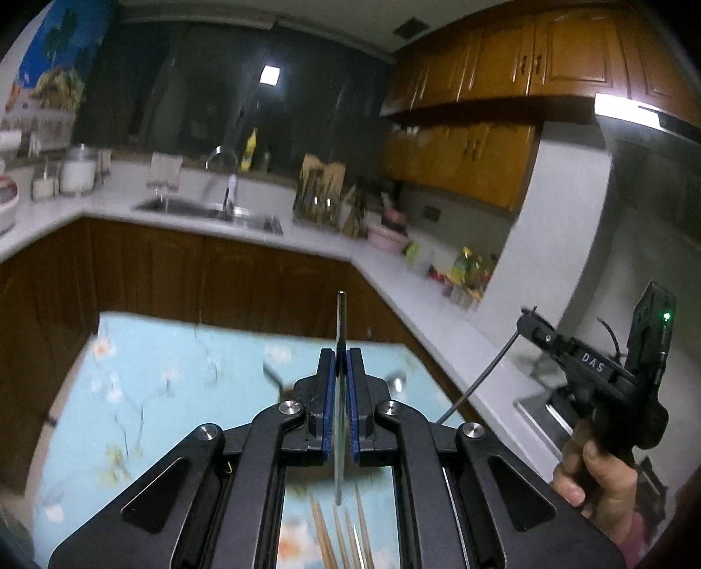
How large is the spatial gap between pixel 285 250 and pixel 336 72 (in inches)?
60.88

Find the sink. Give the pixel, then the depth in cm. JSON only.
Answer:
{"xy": [210, 210], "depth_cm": 146.9}

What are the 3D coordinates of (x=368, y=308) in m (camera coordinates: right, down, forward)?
(0.133, 0.092, 1.165)

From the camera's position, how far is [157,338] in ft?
1.61

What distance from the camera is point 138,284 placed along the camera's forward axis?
1.11 meters

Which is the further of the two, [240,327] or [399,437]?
[240,327]

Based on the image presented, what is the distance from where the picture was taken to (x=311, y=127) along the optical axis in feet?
5.67

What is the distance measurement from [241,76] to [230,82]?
92 millimetres

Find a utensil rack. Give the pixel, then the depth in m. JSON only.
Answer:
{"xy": [318, 193], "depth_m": 1.632}

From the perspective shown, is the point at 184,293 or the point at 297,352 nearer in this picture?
the point at 297,352

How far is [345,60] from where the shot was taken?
1580mm

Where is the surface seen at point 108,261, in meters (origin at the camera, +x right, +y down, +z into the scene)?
(-1.176, -0.134, 1.012)

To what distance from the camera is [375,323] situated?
1085 millimetres

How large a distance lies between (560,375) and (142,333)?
1.41 meters

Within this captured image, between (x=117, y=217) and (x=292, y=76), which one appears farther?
(x=292, y=76)

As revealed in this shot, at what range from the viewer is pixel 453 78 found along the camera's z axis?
97.3 centimetres

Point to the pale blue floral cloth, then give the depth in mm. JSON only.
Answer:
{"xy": [154, 372], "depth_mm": 412}

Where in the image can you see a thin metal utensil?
(341, 324)

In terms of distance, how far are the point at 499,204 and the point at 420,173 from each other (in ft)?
2.12

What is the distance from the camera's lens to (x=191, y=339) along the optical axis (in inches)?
21.12

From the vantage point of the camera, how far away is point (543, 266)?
2.329 ft
